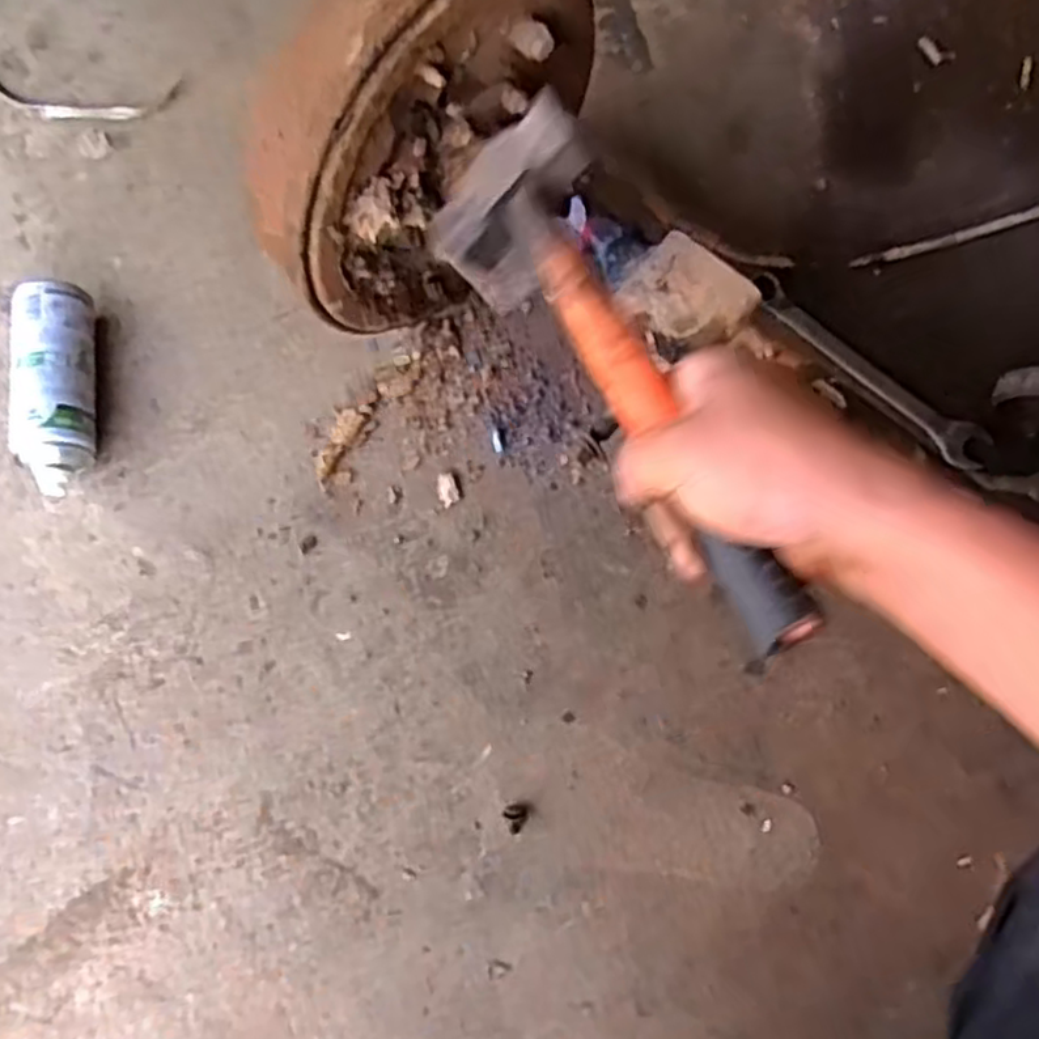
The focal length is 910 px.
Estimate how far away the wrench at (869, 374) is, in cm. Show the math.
Edge pixels: (764, 302), (981, 464)
True span across the line of sight ~ 24.0 cm
Span in pixels = sqrt((981 - 764)**2 + (464 - 302)**2) = 271 px
Distance = focal length * true span / span in pixels = 910 * 24.0 / 271 = 80.6 cm
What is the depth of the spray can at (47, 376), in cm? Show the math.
Edge pixels: (52, 280), (52, 498)
True span across the line of sight ~ 19.3 cm
Span in pixels = 498 - 280 = 218 px
Distance = focal length * true span / span in pixels = 910 * 19.3 / 218 = 80.6 cm
